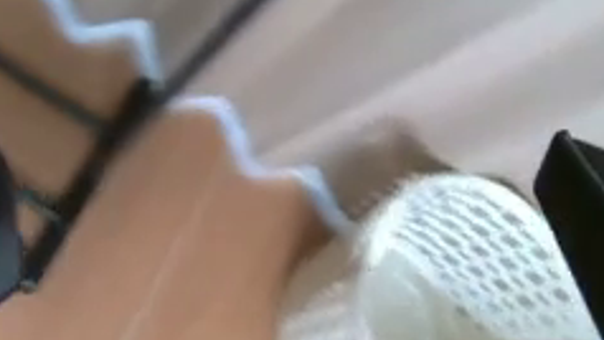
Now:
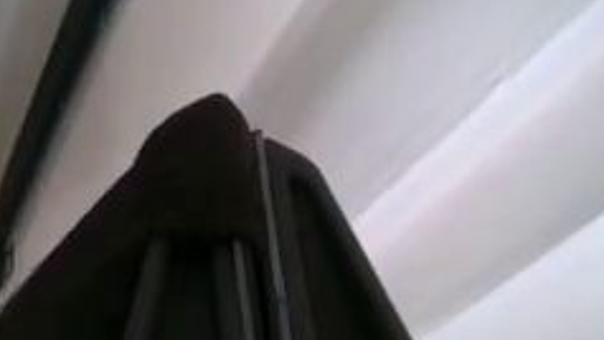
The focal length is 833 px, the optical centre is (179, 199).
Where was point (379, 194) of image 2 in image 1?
out of view
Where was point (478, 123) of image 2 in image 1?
out of view
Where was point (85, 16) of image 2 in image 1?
out of view
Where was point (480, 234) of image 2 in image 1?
out of view
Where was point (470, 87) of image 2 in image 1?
out of view
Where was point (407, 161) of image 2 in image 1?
out of view
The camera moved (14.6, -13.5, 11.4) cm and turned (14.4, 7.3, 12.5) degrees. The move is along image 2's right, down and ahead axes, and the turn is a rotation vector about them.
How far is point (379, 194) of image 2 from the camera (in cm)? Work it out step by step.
Match in image 1: out of view, so can't triangulate
Depth ~ 65.6 cm
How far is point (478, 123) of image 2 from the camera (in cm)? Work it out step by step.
Match in image 1: out of view, so can't triangulate
Depth ~ 58.8 cm
